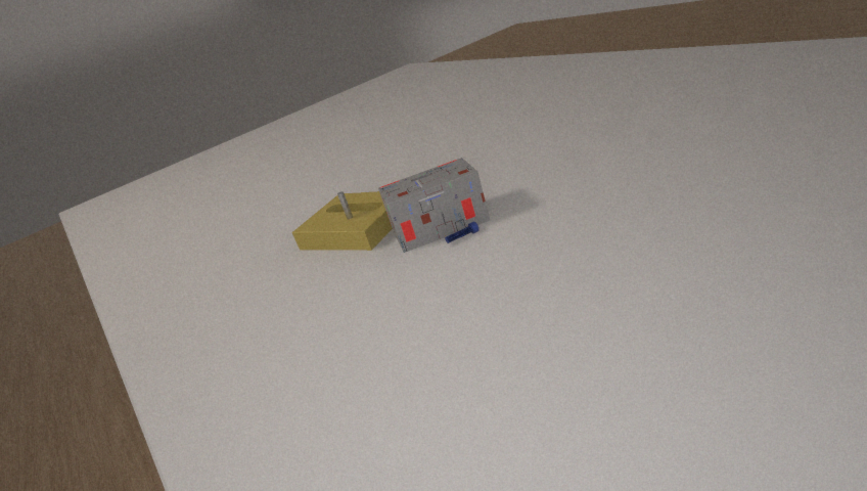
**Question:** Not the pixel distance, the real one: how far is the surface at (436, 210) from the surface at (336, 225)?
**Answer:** roughly 0.10 metres

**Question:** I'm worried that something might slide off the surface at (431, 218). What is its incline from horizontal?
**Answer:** roughly 90 deg

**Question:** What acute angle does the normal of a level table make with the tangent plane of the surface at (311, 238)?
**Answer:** roughly 0 deg

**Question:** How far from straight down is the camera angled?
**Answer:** roughly 63 deg

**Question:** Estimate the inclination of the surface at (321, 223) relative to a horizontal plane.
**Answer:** roughly 0 deg

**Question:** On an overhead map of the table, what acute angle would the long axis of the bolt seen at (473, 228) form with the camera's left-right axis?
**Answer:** roughly 25 deg

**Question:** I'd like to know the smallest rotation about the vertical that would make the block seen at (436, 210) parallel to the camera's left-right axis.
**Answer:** roughly 15 deg

